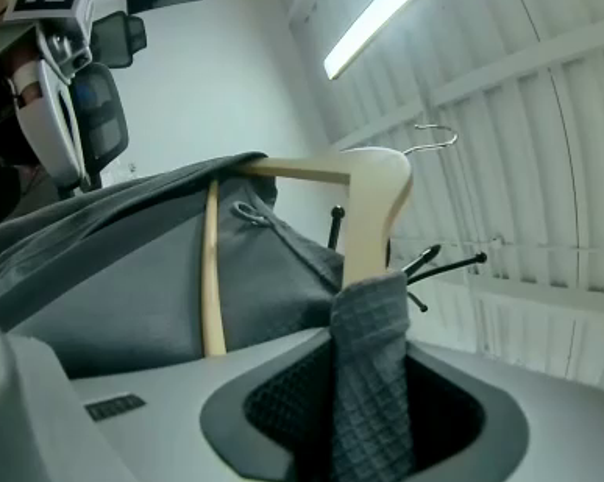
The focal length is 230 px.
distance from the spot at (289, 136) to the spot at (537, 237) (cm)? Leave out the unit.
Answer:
234
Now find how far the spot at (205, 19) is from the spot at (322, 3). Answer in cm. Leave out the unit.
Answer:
121
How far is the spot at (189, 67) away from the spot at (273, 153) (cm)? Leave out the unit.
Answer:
117
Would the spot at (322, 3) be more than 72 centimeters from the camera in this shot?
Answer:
Yes.
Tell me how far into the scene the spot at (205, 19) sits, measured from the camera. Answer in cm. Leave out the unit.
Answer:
181
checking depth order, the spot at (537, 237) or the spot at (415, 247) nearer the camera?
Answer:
spot at (537, 237)
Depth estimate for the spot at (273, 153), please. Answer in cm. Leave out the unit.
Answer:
226
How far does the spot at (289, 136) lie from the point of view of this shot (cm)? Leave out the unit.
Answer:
230
